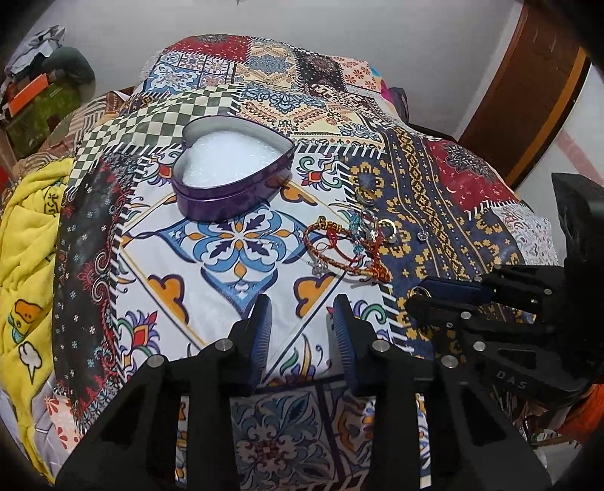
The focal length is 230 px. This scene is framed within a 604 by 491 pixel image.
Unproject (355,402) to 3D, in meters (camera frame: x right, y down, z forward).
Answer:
(0.027, 0.083, 0.098)

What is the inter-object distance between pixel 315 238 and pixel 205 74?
53.4 centimetres

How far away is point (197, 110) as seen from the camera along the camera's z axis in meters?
0.207

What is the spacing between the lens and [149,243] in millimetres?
134

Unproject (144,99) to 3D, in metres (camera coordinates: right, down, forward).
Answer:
(-0.317, -0.288, 0.314)

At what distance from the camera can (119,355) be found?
0.102 metres

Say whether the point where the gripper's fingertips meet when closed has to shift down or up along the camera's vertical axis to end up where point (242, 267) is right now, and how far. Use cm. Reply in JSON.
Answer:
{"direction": "up", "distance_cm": 2.0}

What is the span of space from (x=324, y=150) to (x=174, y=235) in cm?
16.4

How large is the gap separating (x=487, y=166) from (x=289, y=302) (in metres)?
0.397

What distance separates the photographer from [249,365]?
6.7 centimetres

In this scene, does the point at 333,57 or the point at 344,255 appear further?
the point at 333,57

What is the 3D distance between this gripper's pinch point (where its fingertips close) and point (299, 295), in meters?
0.010

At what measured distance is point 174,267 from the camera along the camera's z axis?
12.7cm

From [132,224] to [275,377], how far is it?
147 mm

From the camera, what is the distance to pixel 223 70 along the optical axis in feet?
1.449

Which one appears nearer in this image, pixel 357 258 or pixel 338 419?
pixel 338 419

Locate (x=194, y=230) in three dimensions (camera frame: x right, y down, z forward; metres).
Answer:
(-0.077, -0.009, 0.151)

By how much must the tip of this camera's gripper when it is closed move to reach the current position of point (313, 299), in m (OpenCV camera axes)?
(0.006, 0.000, 0.011)

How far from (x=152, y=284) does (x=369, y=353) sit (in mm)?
128

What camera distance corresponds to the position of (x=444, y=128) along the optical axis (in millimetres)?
1693

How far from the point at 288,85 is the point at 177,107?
0.394 m

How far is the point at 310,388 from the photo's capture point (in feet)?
0.334

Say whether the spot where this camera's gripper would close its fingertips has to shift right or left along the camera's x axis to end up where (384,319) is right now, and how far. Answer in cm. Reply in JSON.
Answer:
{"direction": "right", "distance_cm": 5.5}

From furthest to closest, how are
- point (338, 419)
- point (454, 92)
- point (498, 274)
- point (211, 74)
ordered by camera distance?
1. point (454, 92)
2. point (211, 74)
3. point (498, 274)
4. point (338, 419)

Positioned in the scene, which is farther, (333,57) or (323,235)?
(333,57)

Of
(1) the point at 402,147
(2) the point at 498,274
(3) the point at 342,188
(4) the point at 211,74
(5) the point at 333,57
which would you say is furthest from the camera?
(5) the point at 333,57

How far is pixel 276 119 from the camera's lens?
8.91 inches
